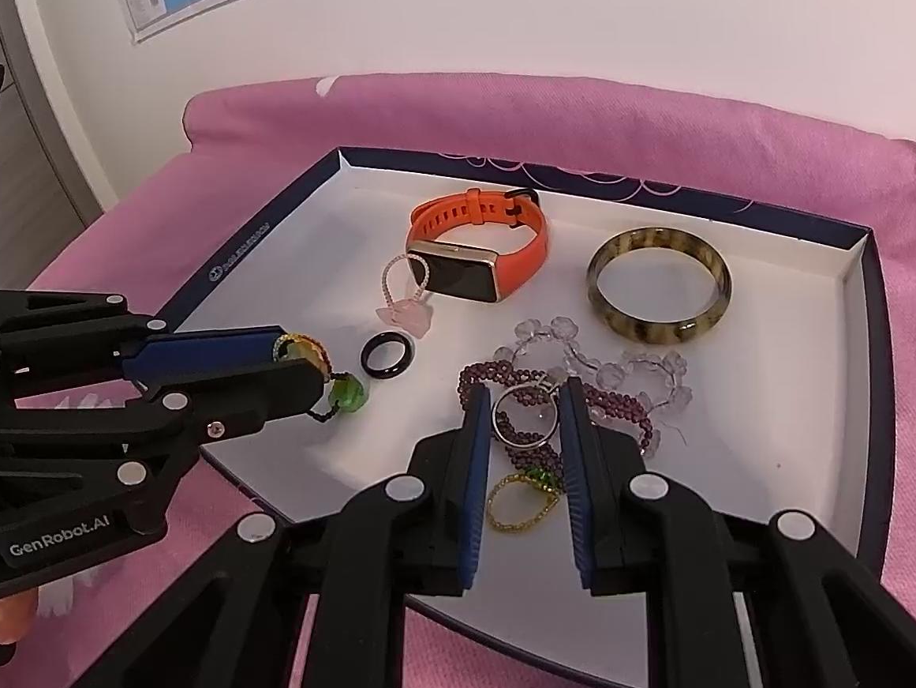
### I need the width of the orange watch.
6.1 centimeters.

